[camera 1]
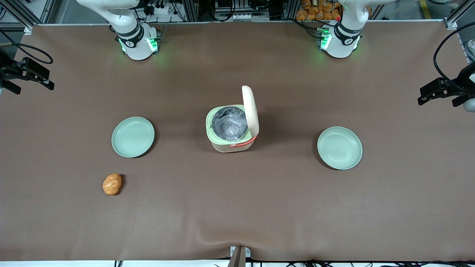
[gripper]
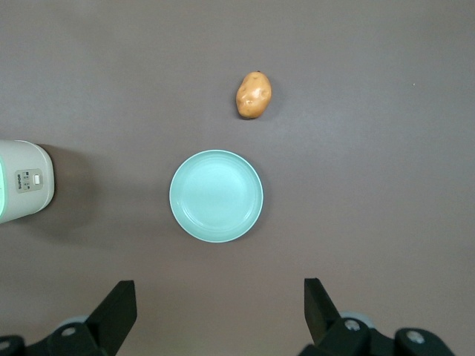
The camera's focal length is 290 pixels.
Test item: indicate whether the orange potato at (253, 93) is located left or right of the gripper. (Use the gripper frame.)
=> right
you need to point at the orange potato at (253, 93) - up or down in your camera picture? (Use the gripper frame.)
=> up
